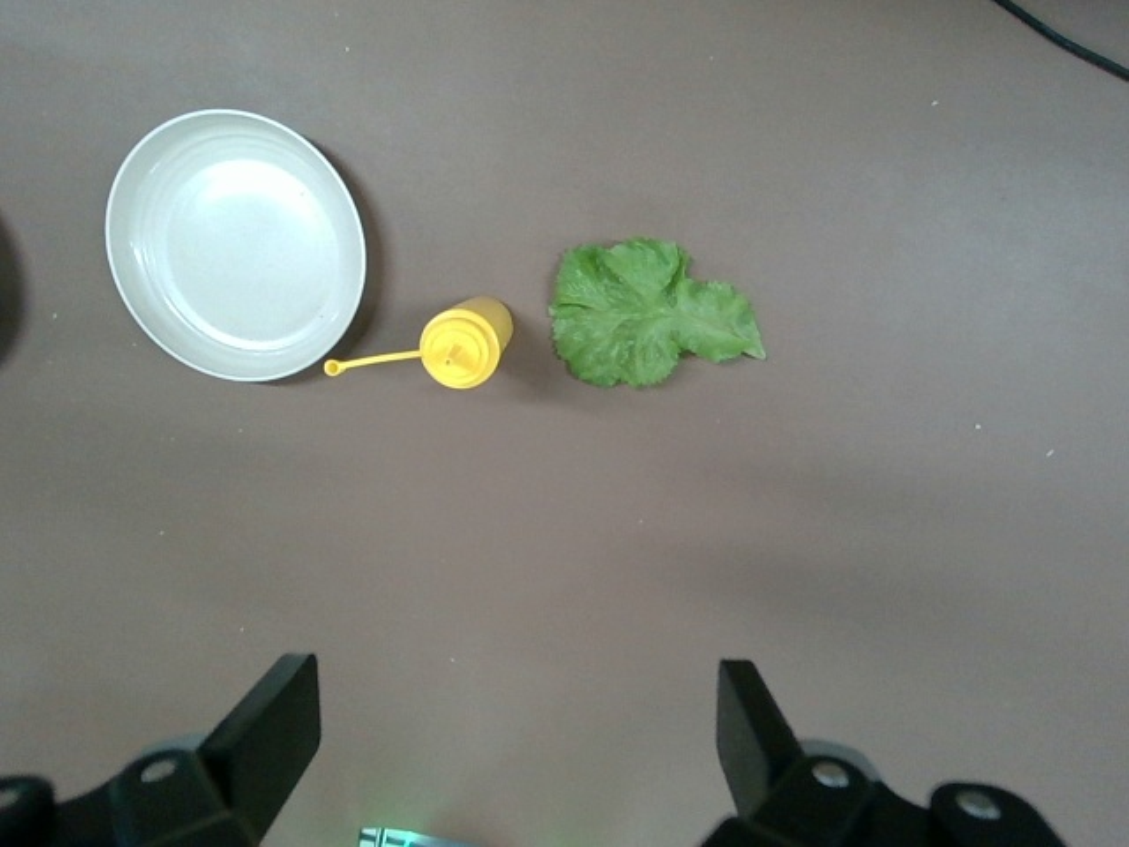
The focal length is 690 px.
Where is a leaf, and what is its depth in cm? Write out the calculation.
Position in the image: (628, 309)
Opposite edges: (553, 324), (743, 297)
Span in pixels = √((743 - 553)² + (324 - 297)²) = 192 px
True span ≈ 14.8 cm
Distance = focal length · true span / span in pixels = 690 · 14.8 / 192 = 53.2 cm
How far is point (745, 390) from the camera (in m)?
0.550
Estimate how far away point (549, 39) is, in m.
0.494
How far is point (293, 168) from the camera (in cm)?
51.1
